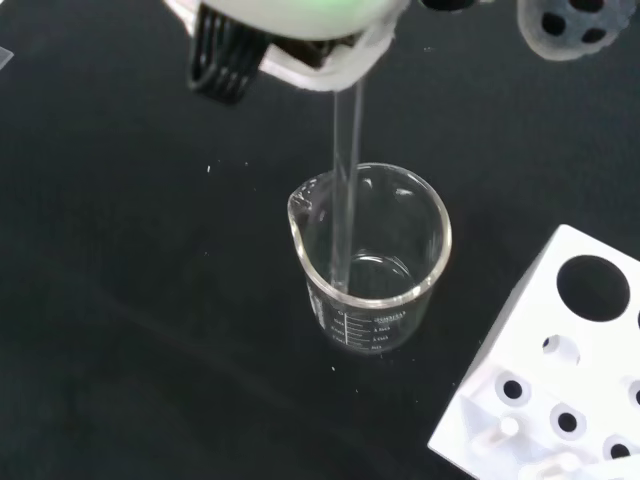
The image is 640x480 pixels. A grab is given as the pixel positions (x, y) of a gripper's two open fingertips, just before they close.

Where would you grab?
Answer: [[272, 257], [465, 257]]

